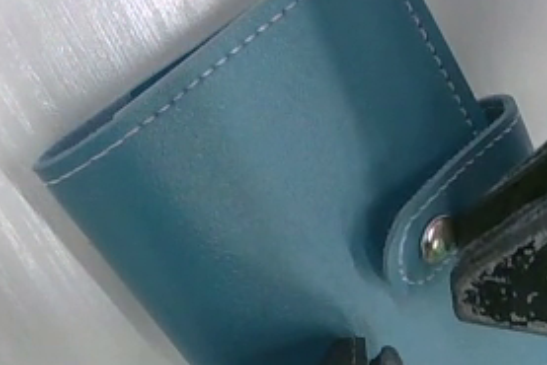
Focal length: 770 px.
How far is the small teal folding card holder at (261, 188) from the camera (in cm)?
14.9
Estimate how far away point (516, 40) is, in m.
0.171
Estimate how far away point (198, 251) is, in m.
0.134
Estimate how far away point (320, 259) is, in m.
0.145
